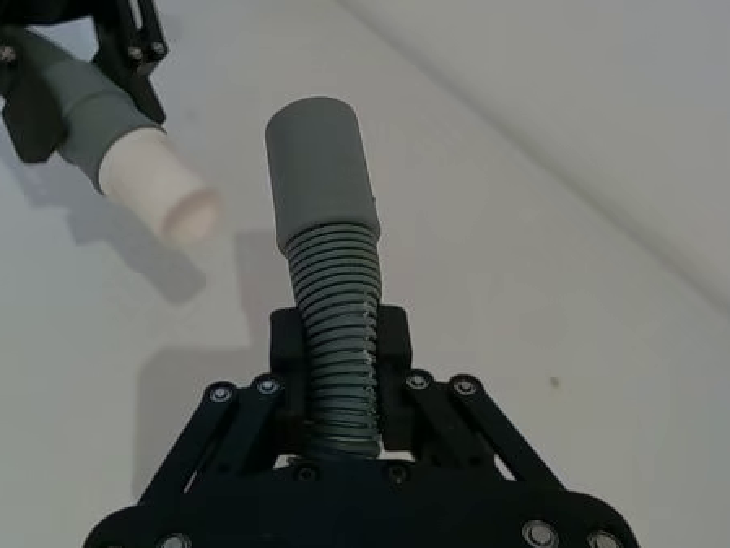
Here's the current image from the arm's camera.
Prompt: Is the point at (356, 243) located more distant from the camera compared to the point at (291, 28)?
Response: No

Prompt: Is the point at (56, 358) located more distant from the camera compared to the point at (519, 49)?
Response: No

Prompt: Is the point at (417, 274) located more distant from the camera compared to the point at (228, 28)?
Response: No

Prompt: For the log: distance between the point at (291, 28) and the point at (56, 358), in millimeters?
Response: 368 millimetres

Prompt: How far is the point at (187, 95) from me, looking through this camera, in millimeters?
Response: 429 millimetres

Prompt: The point at (356, 243) to the point at (417, 274), how far, in millimeters?
Response: 216 millimetres

